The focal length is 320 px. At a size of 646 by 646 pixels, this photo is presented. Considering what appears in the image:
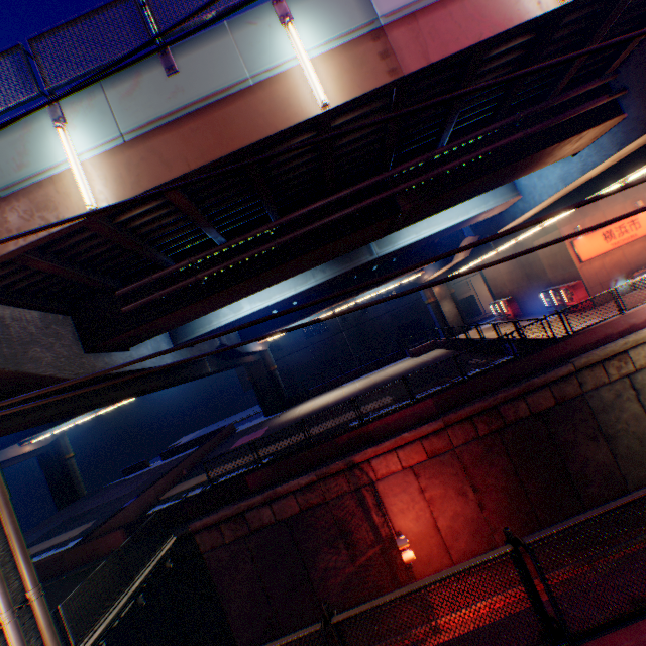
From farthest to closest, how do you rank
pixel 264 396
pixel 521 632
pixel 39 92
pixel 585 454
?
pixel 264 396
pixel 585 454
pixel 39 92
pixel 521 632

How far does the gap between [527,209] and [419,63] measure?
1135 cm

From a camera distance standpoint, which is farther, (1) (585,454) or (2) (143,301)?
(1) (585,454)

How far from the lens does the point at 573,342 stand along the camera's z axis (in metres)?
14.2

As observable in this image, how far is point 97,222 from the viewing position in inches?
266

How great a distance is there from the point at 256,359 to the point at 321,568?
2236cm

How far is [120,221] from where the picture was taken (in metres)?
7.39

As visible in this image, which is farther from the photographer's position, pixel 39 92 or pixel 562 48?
pixel 562 48

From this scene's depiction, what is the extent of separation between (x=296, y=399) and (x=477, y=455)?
24.6m

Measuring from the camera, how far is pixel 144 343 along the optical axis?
13.1m

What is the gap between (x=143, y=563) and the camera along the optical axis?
1206cm

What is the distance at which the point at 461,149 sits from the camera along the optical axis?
9703 millimetres

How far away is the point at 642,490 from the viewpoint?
3557 millimetres

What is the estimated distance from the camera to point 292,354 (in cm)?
4738

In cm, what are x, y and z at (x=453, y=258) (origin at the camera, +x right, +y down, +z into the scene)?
(988, -485, 2442)

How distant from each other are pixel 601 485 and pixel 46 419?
2102cm

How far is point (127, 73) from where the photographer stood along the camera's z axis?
655cm

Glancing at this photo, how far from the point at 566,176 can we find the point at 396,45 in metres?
9.70

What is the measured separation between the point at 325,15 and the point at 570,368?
599 inches

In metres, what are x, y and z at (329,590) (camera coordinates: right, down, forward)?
(0.28, 11.62, 14.01)

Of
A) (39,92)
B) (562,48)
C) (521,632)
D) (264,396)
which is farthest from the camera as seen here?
(264,396)

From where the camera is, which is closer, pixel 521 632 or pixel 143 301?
pixel 521 632

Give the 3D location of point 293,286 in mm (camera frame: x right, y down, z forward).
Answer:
(-1402, -1734, 15203)
